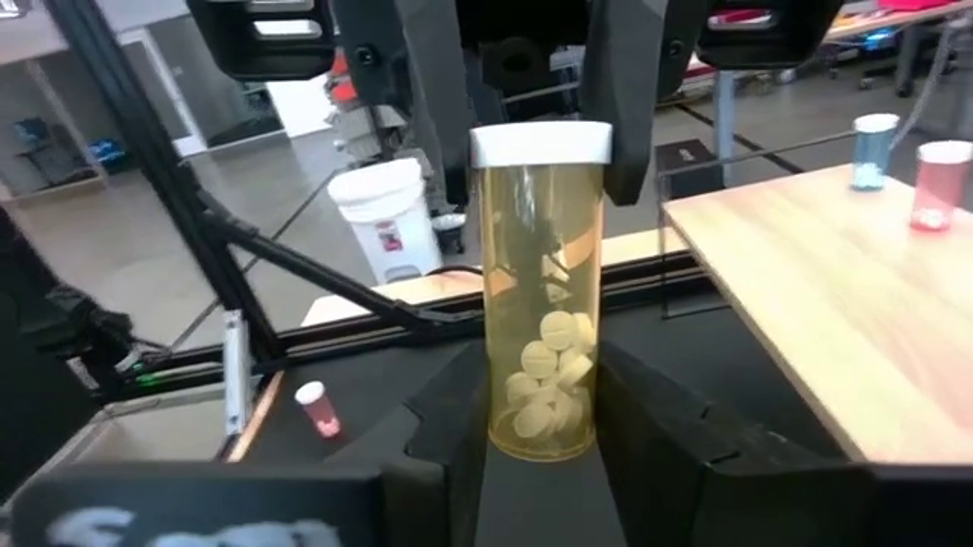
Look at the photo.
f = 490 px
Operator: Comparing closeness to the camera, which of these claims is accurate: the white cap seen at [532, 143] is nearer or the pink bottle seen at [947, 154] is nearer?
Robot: The white cap is nearer.
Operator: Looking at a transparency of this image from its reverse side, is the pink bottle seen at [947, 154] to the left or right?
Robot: Left.
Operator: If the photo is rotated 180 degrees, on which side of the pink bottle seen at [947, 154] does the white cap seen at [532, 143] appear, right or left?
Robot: Right.
